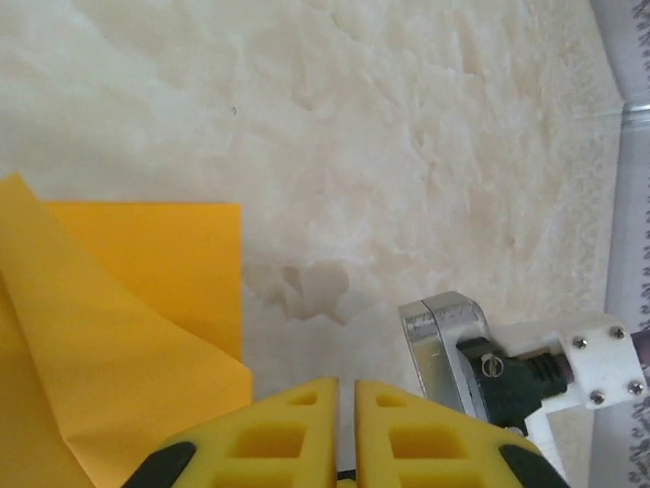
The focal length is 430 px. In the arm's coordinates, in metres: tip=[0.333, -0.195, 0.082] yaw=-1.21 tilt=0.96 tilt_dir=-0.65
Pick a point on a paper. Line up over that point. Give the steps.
Paper: at (103, 378)
Going straight down, the gripper lands at: (184, 348)
Gap right in the picture ≈ -0.025 m
Gap up in the picture ≈ -0.003 m
Picture right, in the arm's axes = (cos(yaw), sin(yaw)) = (cos(-1.21), sin(-1.21)) = (0.353, -0.936)
Picture up, in the arm's axes = (-sin(yaw), cos(yaw)) = (0.936, 0.353)
Move = gap right × picture right + gap up × picture up = -0.025 × (0.353, -0.936) + (-0.003) × (0.936, 0.353) = (-0.012, 0.022) m
Target = tip + move = (0.333, -0.195) + (-0.012, 0.022) = (0.321, -0.173) m
Length of the move = √((-0.012)² + 0.022²) = 0.025 m
Lined up to begin with (within 0.02 m)? 0.025 ≥ 0.02, so no
